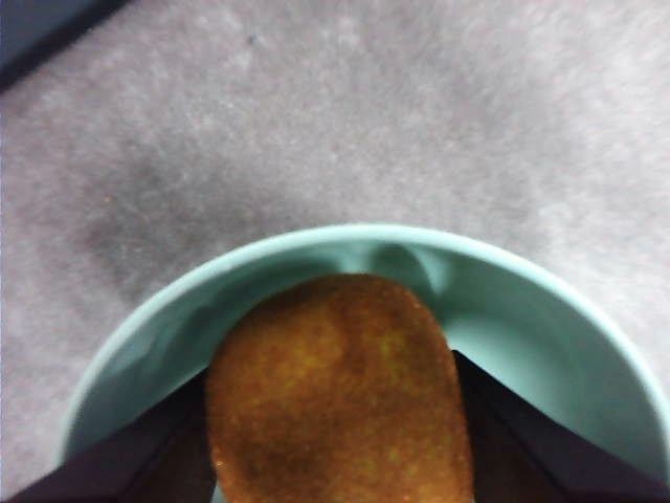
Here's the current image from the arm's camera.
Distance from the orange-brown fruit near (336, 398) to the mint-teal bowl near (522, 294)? 6.8 cm or so.
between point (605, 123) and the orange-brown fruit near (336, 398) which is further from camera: That's point (605, 123).
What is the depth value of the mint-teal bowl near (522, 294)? Roughly 13.0 cm.
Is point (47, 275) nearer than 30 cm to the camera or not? Yes
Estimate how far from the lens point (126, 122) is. 13.4 cm, roughly.
